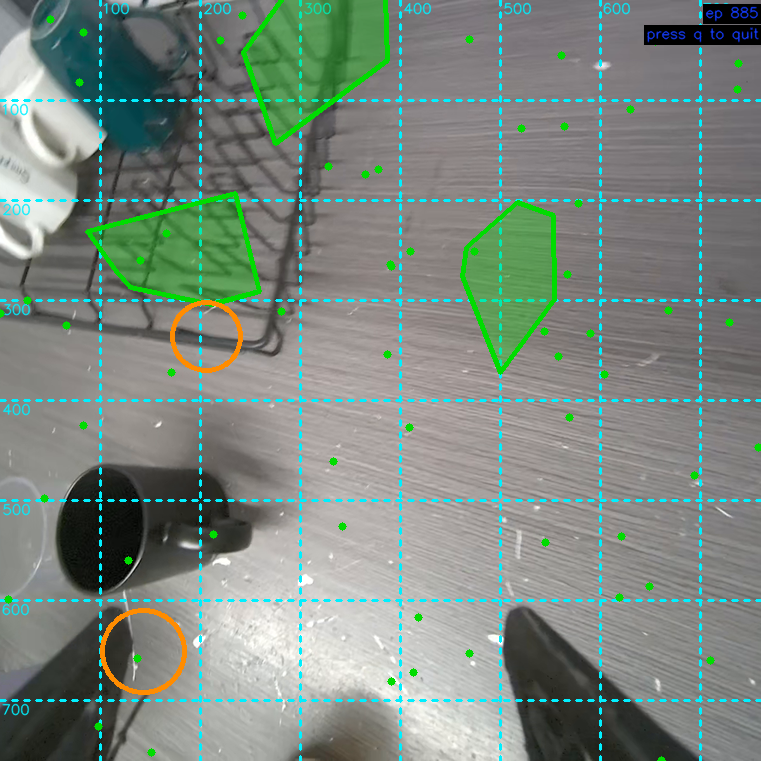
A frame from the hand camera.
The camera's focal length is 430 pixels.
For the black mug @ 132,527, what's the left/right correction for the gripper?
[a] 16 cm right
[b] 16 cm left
[b]
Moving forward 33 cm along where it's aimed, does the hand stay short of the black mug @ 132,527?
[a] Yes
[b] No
[b]
